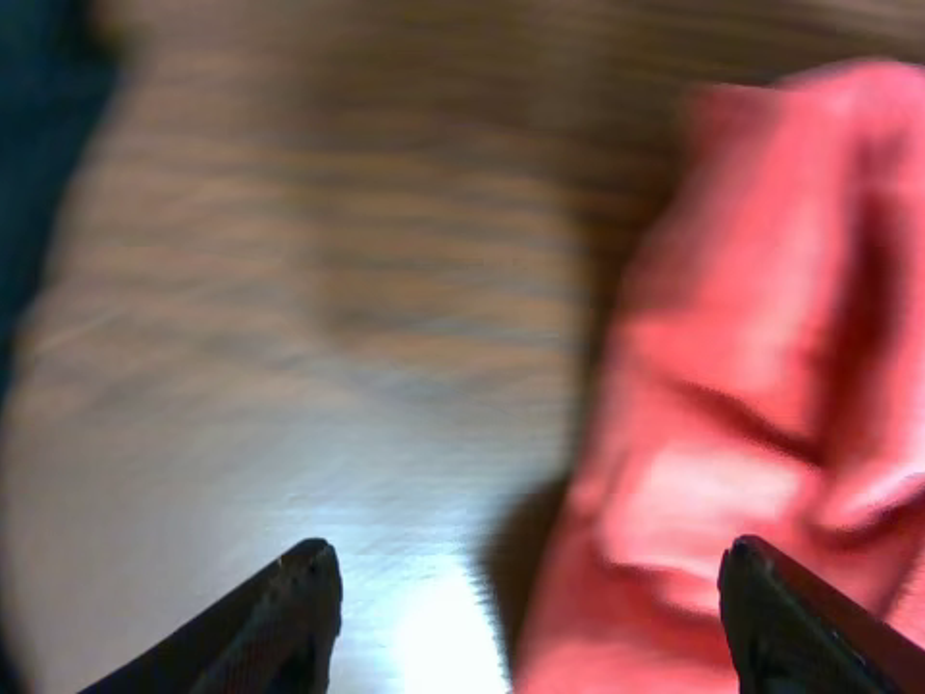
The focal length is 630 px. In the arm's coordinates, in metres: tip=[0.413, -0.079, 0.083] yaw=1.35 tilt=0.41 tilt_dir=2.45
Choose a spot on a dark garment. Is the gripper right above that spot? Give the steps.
Dark garment: pixel (12, 74)
Spot straight below the gripper: (470, 431)
Error right in the image ≈ -0.107 m
Error up in the image ≈ 0.091 m
Image right, in the arm's axes = (cos(yaw), sin(yaw)) = (cos(1.35), sin(1.35)) = (0.219, 0.976)
Image up, in the arm's axes = (-sin(yaw), cos(yaw)) = (-0.976, 0.219)
Move = error right · image right + error up · image up = -0.107 · (0.219, 0.976) + 0.091 · (-0.976, 0.219) = (-0.112, -0.085) m
New position = tip + move = (0.413, -0.079) + (-0.112, -0.085) = (0.301, -0.164) m
Distance to move = √((-0.112)² + (-0.085)²) = 0.141 m
Lined up (within 0.02 m)? 0.141 ≥ 0.02, so no
